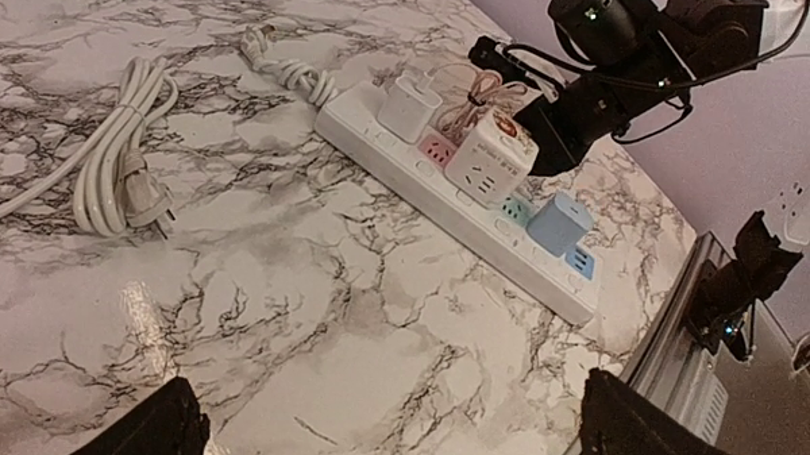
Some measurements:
Operator: To slide the strip seen at <365, 127> away from the plug seen at <493, 158>, which way do I push it, left or right, from the camera's view?
Robot: left
Operator: From the camera's view, does putting your hand on the left side of the strip seen at <365, 127> and pushing move the strip seen at <365, 127> toward the plug seen at <493, 158>?
Robot: yes
